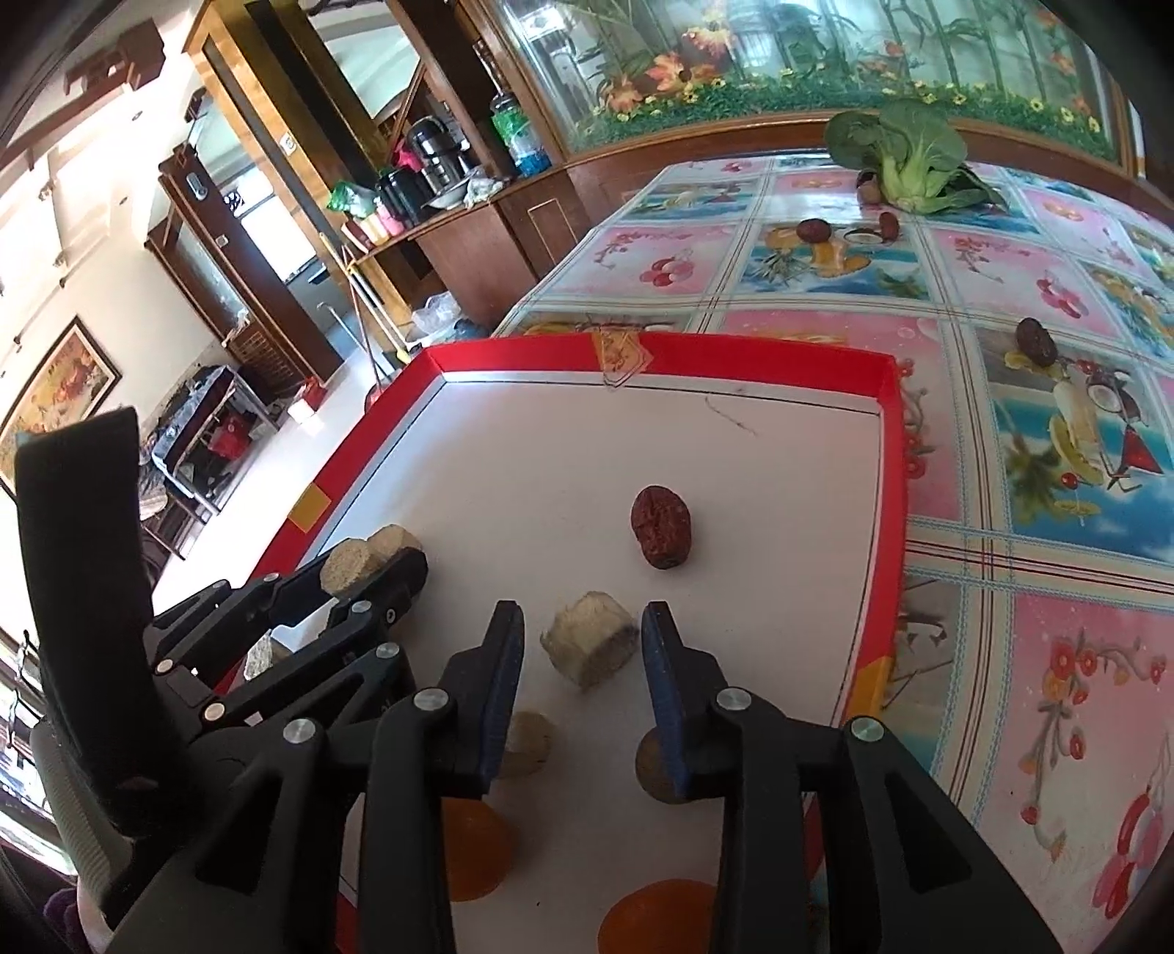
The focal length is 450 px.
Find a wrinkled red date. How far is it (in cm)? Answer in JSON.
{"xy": [662, 525], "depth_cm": 14.5}
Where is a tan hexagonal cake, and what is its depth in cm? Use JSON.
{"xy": [352, 565], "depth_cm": 15.8}
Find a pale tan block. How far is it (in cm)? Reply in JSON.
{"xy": [591, 646], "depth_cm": 12.0}
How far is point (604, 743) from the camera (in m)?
0.12
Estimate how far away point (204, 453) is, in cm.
278.4
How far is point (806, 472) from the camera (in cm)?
14.7
